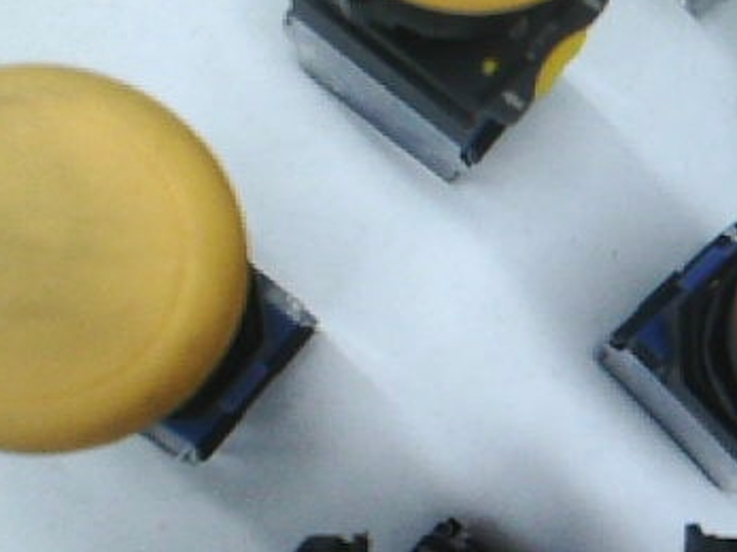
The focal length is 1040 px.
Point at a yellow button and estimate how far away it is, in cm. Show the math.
Location: (43, 266)
Endpoints: (43, 66), (43, 451)
Size in the image = 451 - 66 = 385 px
Physical size: about 3.6 cm
Distance = focal length * physical size / size in the image = 1040 * 3.6 / 385 = 9.7 cm
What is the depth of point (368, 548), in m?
0.12
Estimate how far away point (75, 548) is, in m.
0.17
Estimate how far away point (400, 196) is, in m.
0.18
